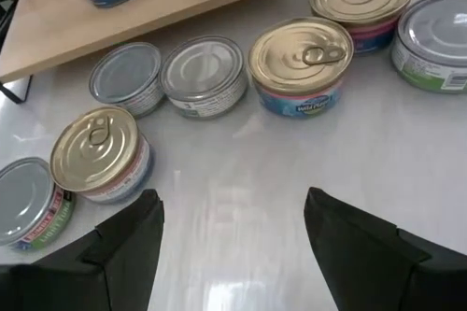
### I want to touch the gripped tuna can at (204,74). How should I move, in my own frame?
[A] left by 1.2 centimetres, then up by 2.6 centimetres, then forward by 21.0 centimetres [B] left by 1.2 centimetres, then down by 2.6 centimetres, then forward by 21.0 centimetres
[A] left by 1.2 centimetres, then up by 2.6 centimetres, then forward by 21.0 centimetres

### Horizontally speaking, is the salmon tin at (102,154) right of the tool tip?
[A] No [B] Yes
[A] No

### The gold-lidded tin at (363,5) sits on which side of the fingers, left or right?
[A] left [B] right
[B] right

### tcp to the gold-lidded tin at (363,5) along the approach axis, how far
[A] 20.0 centimetres [B] 32.0 centimetres [C] 51.0 centimetres [D] 12.5 centimetres
[A] 20.0 centimetres

### find the forward offset of the salmon tin at (102,154) from the fingertips along the gripper's axis
[A] 15.5 centimetres [B] 26.3 centimetres [C] 5.4 centimetres [D] 9.1 centimetres
[A] 15.5 centimetres

